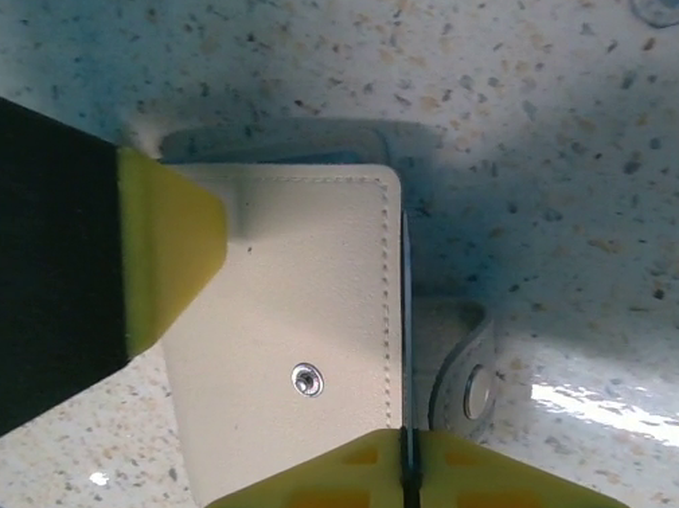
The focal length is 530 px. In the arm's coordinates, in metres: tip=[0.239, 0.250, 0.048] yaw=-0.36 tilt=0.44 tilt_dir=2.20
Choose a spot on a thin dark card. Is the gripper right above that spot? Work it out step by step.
Thin dark card: pixel (405, 339)
Spot straight below the gripper: (444, 409)
Error right in the image ≈ -0.008 m
Error up in the image ≈ 0.014 m
Image right, in the arm's axes = (cos(yaw), sin(yaw)) = (cos(-0.36), sin(-0.36)) = (0.936, -0.352)
Image up, in the arm's axes = (-sin(yaw), cos(yaw)) = (0.352, 0.936)
Move = error right * image right + error up * image up = -0.008 * (0.936, -0.352) + 0.014 * (0.352, 0.936) = (-0.003, 0.016) m
Target = tip + move = (0.239, 0.250) + (-0.003, 0.016) = (0.236, 0.266) m
Distance to move = sqrt((-0.003)^2 + 0.016^2) = 0.016 m
Lined up (within 0.02 m)? 0.016 < 0.02, so yes
